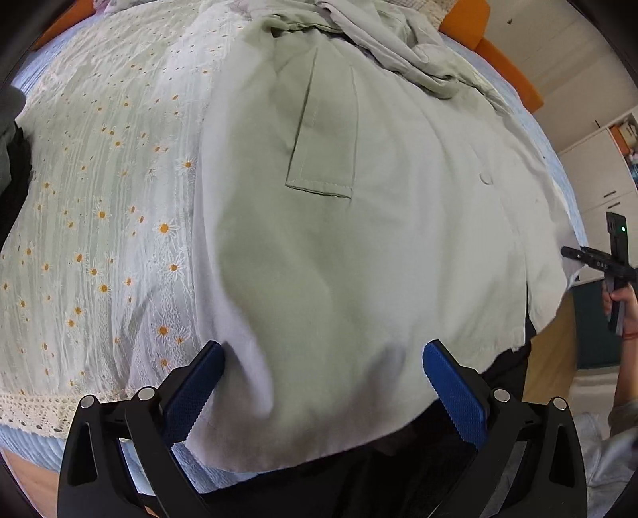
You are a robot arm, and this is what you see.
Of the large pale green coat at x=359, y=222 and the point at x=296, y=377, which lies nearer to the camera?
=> I'd say the point at x=296, y=377.
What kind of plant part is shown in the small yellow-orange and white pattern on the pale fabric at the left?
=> Flowers
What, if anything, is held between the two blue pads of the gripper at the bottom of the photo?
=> The gripper is open and isn't holding anything between its pads.
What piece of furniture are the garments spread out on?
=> A bed
